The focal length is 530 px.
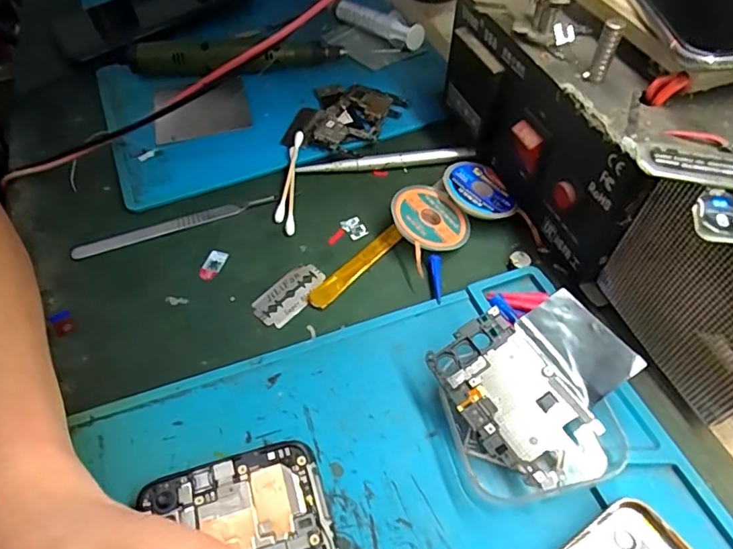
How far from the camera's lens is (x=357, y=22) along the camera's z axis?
0.420 metres

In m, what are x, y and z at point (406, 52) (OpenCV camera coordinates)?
(0.029, -0.164, 0.391)

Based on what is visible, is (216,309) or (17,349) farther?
(216,309)

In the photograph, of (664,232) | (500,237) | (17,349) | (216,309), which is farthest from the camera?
(500,237)

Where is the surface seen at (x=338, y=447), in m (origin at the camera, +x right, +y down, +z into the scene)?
(-0.012, 0.074, 0.226)

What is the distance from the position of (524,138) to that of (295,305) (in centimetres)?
14.2

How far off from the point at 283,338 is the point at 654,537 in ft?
0.561

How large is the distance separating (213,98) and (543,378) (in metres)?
0.303

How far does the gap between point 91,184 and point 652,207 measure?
1.004ft

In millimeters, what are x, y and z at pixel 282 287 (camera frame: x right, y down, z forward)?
(-45, 7, 278)

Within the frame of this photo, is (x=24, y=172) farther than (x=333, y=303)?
Yes

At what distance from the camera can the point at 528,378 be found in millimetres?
225

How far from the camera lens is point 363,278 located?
283 mm

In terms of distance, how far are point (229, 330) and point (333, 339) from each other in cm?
5.3

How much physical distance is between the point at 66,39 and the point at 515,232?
2.124 ft

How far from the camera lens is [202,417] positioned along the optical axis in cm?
23.3

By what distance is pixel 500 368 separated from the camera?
227 millimetres

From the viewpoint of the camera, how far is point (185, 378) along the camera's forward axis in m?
0.243

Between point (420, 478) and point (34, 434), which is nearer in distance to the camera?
point (34, 434)

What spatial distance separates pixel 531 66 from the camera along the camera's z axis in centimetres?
25.5

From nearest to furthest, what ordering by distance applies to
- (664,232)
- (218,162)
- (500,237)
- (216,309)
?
(664,232)
(216,309)
(500,237)
(218,162)

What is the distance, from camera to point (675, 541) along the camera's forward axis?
0.642 ft

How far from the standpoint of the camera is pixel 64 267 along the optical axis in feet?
0.939
